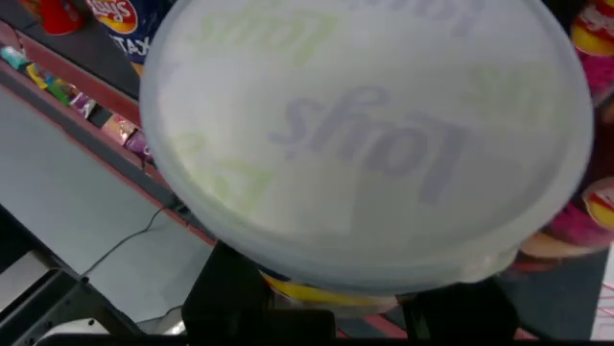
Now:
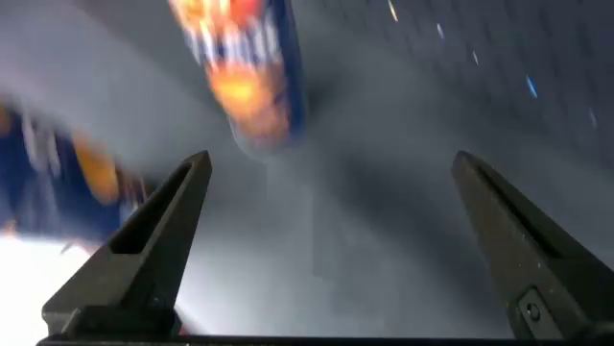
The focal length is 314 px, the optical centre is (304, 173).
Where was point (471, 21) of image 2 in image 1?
out of view
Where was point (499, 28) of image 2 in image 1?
out of view
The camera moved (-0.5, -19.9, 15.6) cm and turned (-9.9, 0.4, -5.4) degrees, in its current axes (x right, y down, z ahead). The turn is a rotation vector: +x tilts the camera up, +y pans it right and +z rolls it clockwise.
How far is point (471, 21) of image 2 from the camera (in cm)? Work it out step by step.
Same point in image 1: out of view, so can't triangulate
Depth by eye ≈ 23.8 cm
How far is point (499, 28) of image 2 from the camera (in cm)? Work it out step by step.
Same point in image 1: out of view, so can't triangulate
Depth by eye ≈ 22.9 cm
